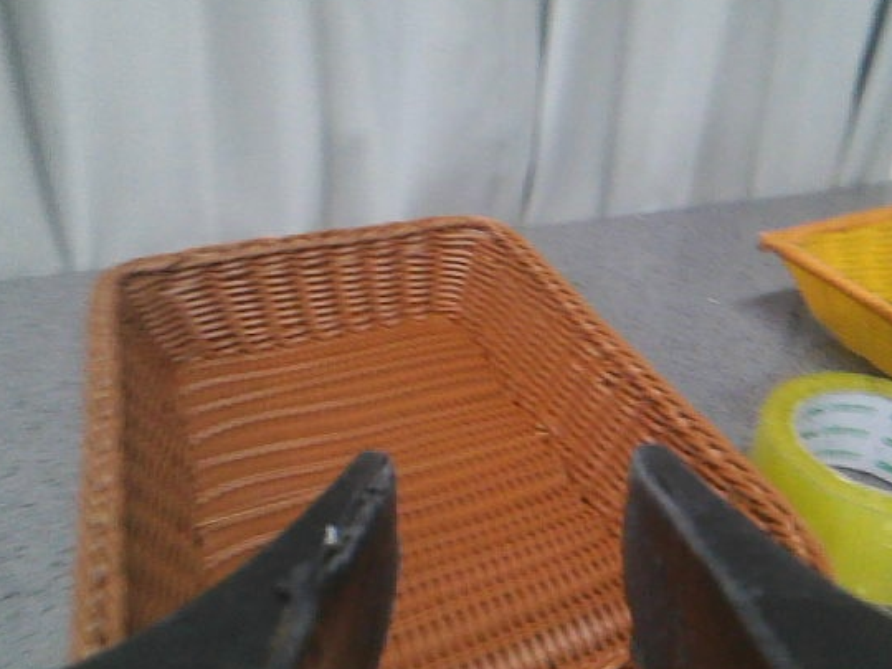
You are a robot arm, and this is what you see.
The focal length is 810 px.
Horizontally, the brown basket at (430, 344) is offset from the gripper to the left.
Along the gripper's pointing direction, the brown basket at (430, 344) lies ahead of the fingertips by fourteen inches.
